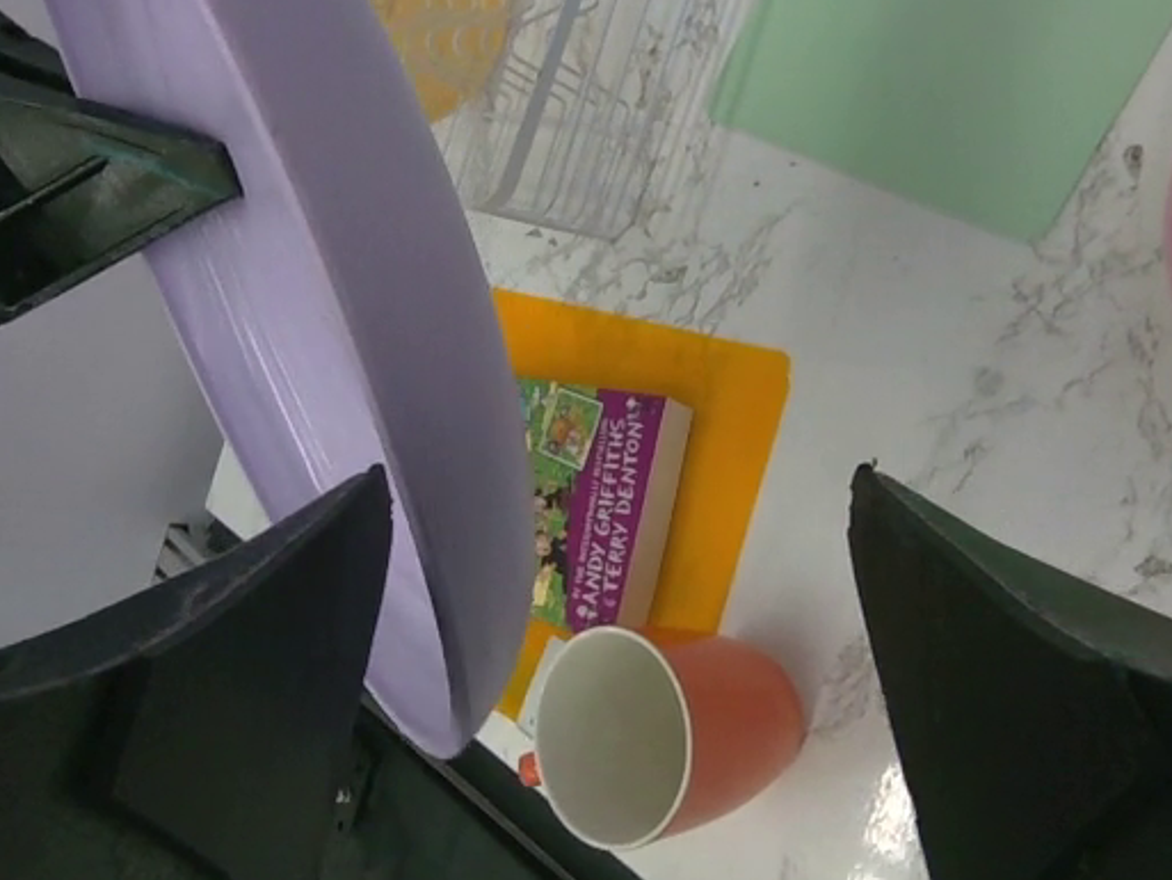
1. After applying np.flipud to the image, which would appear higher, the orange cup or the book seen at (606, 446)?
The orange cup
2. If the photo is trimmed a little at a time from the top, which of the orange cup or the book gets cut off first?
The book
